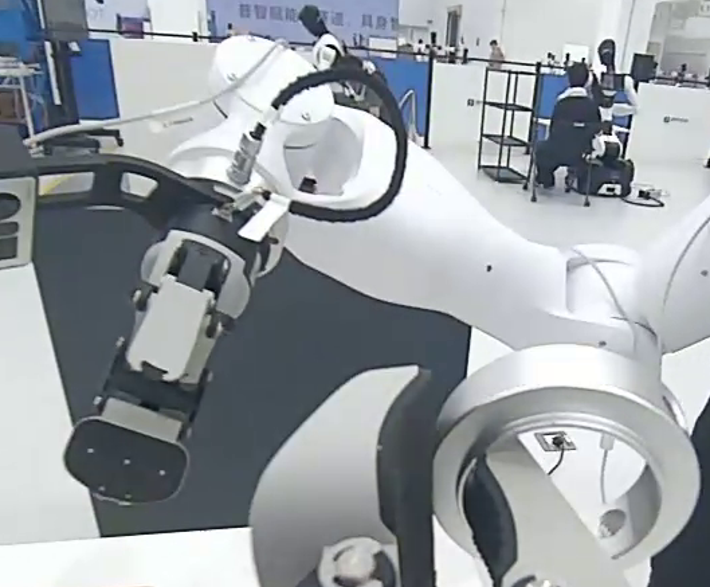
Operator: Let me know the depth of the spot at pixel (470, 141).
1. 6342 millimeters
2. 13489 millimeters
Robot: 1. 6342 millimeters
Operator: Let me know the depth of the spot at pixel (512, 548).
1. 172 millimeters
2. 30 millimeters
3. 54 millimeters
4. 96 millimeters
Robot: 4. 96 millimeters
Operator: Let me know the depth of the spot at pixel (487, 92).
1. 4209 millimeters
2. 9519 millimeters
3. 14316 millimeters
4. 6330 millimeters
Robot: 4. 6330 millimeters
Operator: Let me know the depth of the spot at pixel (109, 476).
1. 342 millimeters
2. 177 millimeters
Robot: 1. 342 millimeters
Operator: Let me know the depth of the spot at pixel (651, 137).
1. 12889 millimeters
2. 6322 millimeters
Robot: 2. 6322 millimeters
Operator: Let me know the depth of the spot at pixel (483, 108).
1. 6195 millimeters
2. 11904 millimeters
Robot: 1. 6195 millimeters
